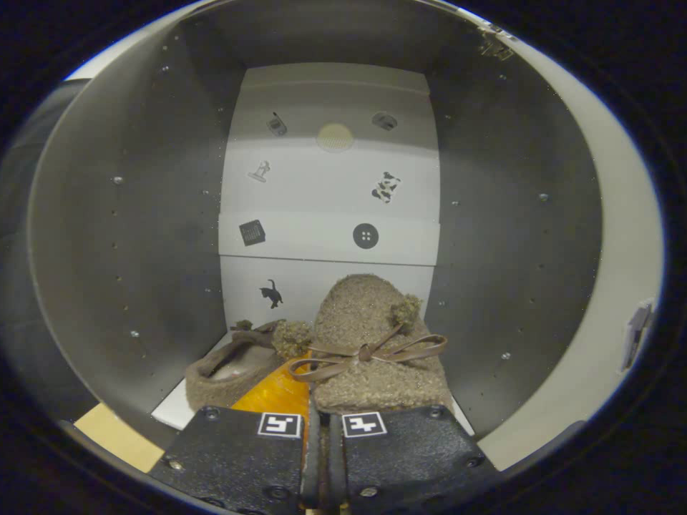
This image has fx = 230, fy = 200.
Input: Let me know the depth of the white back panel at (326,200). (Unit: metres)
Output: 0.338 m.
